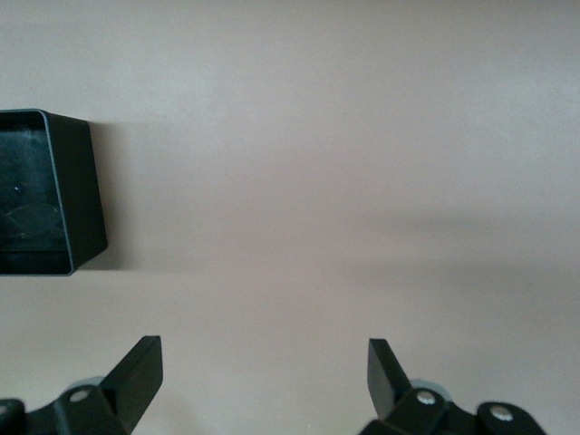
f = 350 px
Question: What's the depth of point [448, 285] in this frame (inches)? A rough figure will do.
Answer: 23 in

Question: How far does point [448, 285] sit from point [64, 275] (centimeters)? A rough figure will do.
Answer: 60 cm

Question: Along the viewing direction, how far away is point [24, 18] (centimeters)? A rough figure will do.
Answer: 55 cm

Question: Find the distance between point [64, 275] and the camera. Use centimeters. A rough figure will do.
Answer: 52 cm

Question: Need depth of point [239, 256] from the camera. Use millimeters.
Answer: 598 mm

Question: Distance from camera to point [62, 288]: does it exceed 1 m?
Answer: no

